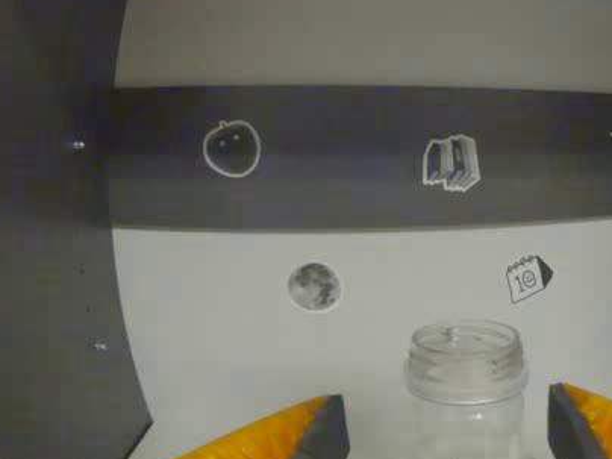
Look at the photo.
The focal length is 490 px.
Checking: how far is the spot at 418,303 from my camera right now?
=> ~37.5 centimeters
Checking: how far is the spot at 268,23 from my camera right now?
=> ~34.6 centimeters
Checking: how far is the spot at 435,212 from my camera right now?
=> ~36.3 centimeters
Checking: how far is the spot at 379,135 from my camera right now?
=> ~35.5 centimeters
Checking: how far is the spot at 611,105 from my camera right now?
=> ~33.9 centimeters
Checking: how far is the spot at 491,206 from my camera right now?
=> ~36.0 centimeters
